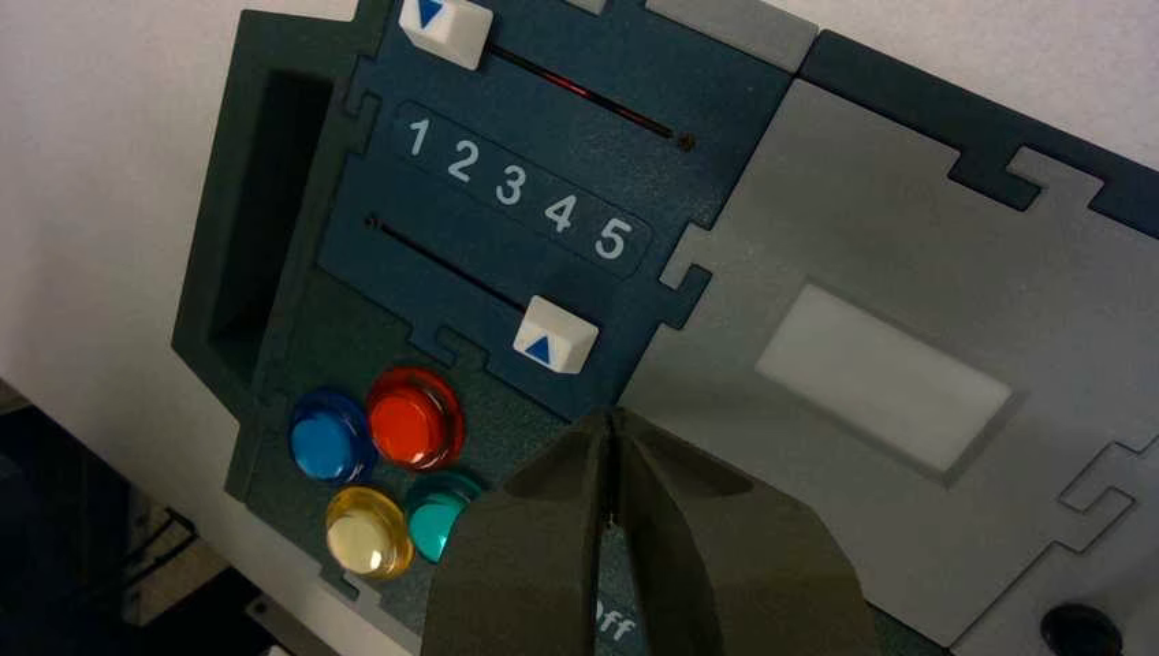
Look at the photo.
The width of the bottom slider seen at column 555, row 336 is two centimetres.
The Euclidean distance from the top slider seen at column 443, row 29 to the bottom slider seen at column 555, row 336 measures seven centimetres.
